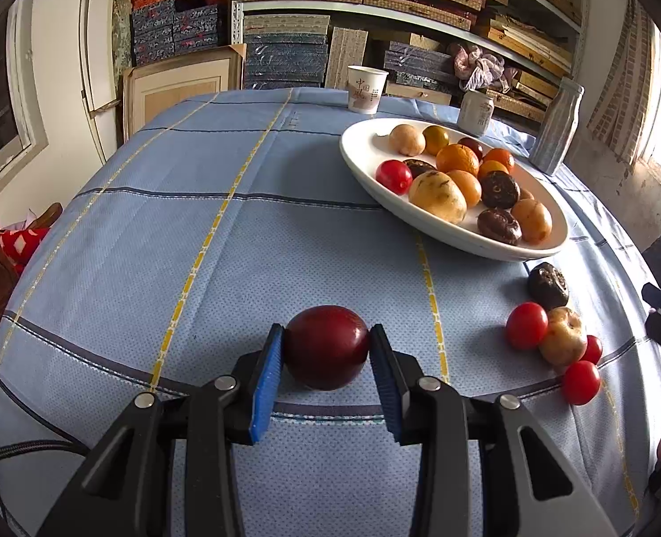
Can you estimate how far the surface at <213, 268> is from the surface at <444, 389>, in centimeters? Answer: In the real scene, the surface at <444, 389> and the surface at <213, 268> are separated by 15 centimeters, point to point.
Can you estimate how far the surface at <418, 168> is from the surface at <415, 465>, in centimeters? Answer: In the real scene, the surface at <415, 465> and the surface at <418, 168> are separated by 23 centimeters, point to point.
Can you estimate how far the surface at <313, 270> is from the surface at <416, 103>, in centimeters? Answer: In the real scene, the surface at <416, 103> and the surface at <313, 270> are separated by 53 centimeters, point to point.
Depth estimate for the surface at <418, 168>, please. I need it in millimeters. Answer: The surface at <418, 168> appears at a camera distance of 226 millimeters.
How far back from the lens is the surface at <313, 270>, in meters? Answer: From the viewpoint of this photo, the surface at <313, 270> is 0.18 meters away.
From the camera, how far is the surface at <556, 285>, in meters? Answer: From the lens, the surface at <556, 285> is about 0.16 meters away.
